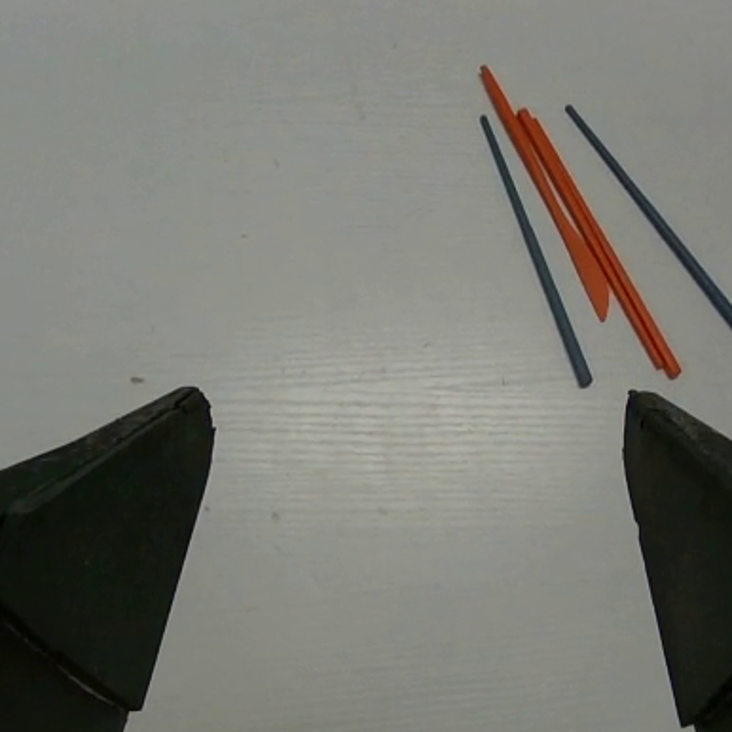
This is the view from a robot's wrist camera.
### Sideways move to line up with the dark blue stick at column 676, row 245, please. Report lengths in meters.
right 0.148 meters

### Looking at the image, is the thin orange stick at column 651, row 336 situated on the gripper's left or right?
right

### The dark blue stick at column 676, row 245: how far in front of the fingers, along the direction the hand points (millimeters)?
247 millimeters

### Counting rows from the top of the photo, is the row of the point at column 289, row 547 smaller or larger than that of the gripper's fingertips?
larger

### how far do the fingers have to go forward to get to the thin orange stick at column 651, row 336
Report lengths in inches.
7.4 inches

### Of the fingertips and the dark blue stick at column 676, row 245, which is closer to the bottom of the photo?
the fingertips

